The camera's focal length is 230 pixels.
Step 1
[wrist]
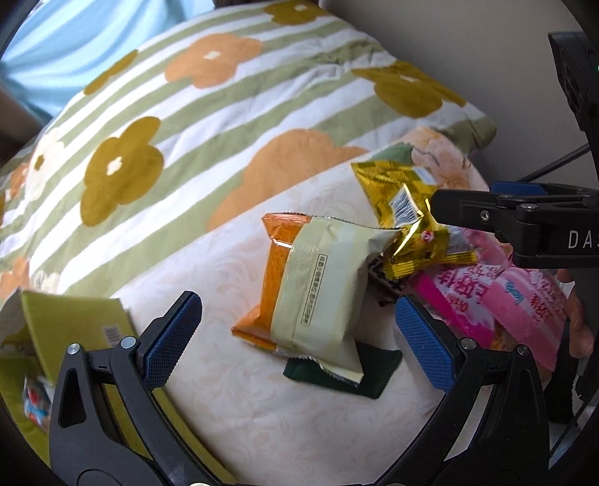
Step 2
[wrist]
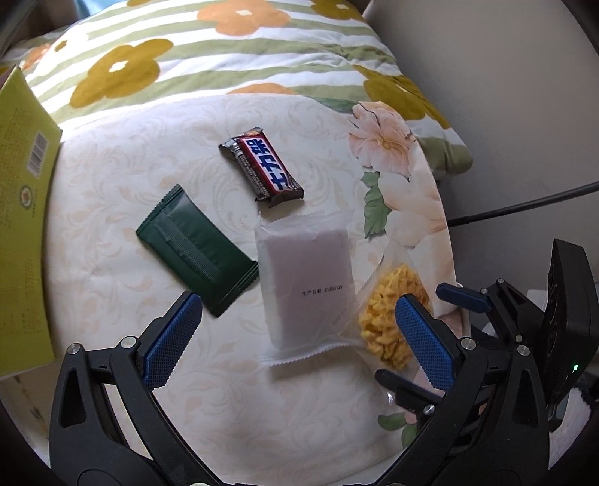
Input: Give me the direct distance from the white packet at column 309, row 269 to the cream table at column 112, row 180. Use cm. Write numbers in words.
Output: Nineteen centimetres
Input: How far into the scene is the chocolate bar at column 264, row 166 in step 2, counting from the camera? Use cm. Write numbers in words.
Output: Seventeen centimetres
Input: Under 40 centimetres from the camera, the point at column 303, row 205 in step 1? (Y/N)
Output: Y
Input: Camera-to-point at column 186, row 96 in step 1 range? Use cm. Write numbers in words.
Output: Forty-seven centimetres
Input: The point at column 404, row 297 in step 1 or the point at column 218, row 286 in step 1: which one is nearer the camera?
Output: The point at column 404, row 297 in step 1
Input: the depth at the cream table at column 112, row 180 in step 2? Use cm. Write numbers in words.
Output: Fifteen centimetres
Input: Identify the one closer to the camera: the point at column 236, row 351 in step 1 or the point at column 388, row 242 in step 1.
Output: The point at column 388, row 242 in step 1
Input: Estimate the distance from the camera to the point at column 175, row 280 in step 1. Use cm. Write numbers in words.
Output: Nineteen centimetres
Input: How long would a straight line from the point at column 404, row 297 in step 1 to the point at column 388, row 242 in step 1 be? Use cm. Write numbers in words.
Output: Five centimetres
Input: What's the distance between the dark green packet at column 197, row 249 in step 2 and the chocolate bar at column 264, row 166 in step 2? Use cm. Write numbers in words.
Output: Eight centimetres
